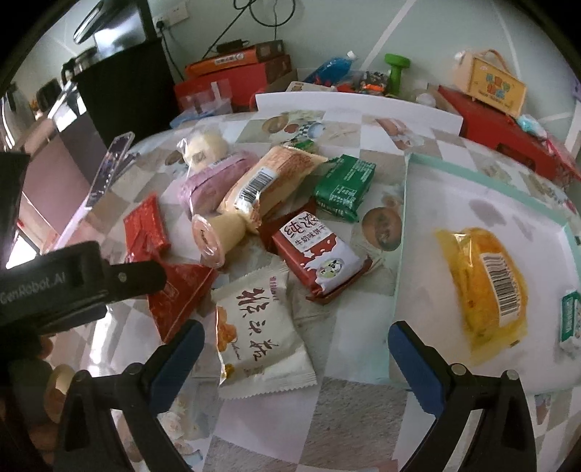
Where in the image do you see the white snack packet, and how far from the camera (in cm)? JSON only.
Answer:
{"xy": [260, 336], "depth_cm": 13.5}

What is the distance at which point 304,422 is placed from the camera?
0.115 metres

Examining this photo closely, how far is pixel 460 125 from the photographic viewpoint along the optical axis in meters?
0.275

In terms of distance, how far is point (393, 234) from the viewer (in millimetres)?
187

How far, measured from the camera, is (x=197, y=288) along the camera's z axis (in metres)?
0.166

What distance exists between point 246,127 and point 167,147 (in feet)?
0.536

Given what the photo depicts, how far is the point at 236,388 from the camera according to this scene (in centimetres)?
12.5

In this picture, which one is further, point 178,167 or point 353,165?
point 178,167

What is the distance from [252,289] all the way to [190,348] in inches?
2.74

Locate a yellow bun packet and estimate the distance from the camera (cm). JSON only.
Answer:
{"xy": [483, 291], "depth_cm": 10.6}

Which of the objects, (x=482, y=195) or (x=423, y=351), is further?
(x=482, y=195)

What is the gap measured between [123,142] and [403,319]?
0.507 meters

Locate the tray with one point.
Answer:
[483, 182]

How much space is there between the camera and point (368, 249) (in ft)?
0.592

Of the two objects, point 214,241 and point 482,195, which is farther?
point 482,195

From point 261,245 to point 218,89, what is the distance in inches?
20.50

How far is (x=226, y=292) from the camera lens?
0.537 ft

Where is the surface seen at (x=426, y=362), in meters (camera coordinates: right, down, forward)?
(0.051, 0.041, 0.068)

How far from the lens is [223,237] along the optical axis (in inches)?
6.74

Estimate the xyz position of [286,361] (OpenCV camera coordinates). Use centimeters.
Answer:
(-0.5, 6.6, 13.0)
